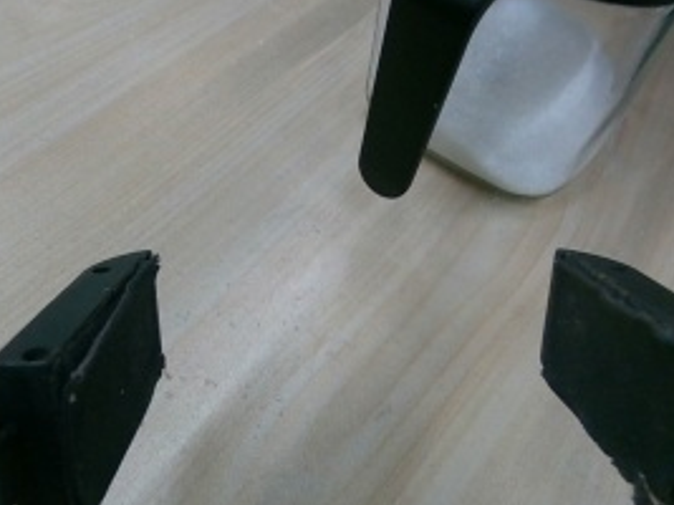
Question: How far do you reckon point <246, 109> is from the jar at <526, 92>?
Answer: 3.6 inches.

Question: Check whether the distance from the camera to point <203, 61> exceeds 3 inches.
Answer: Yes.

Question: Looking at this photo, what's the depth of the jar at <526, 92>?
Answer: 5.6 inches.

Question: Could you figure out which of point <122, 362> and point <104, 142> is farther away?
Answer: Point <104, 142>.

Question: distance camera point <246, 109>
Answer: 7.3 inches.

